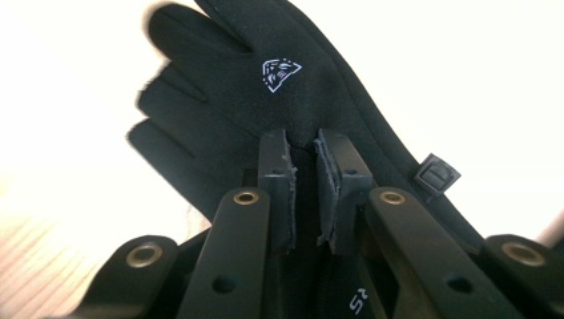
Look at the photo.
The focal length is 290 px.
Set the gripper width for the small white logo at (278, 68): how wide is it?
Approximately 0.013 m.

